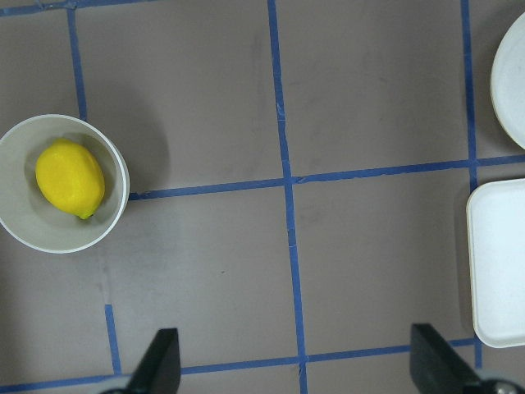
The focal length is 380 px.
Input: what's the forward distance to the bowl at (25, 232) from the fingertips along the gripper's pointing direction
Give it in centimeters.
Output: I'd say 26.8 cm.
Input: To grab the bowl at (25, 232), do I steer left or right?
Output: Left, that's it.
